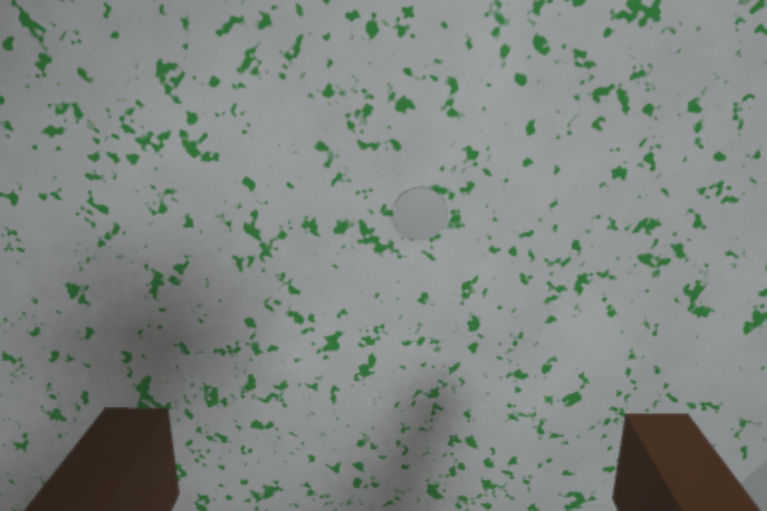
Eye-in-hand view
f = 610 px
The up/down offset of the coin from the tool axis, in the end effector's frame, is 1.3 centimetres up.
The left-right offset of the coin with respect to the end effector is 0.9 centimetres right.
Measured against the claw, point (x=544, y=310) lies right.
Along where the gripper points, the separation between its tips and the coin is 14.2 centimetres.
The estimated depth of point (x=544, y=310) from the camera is 27.9 centimetres.
